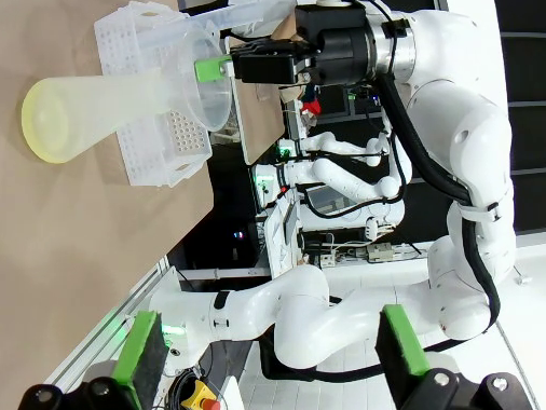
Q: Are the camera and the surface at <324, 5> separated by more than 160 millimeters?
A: Yes.
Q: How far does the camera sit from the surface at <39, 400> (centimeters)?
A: It's roughly 8.4 centimeters from the lens.
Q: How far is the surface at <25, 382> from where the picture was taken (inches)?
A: Around 12.6 inches.
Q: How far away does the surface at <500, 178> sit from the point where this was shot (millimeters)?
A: The camera is 363 millimeters from the surface at <500, 178>.
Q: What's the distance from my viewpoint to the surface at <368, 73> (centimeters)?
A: The camera is 39.6 centimeters from the surface at <368, 73>.
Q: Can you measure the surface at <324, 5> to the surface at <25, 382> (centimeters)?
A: Estimated: 50.2 centimeters.
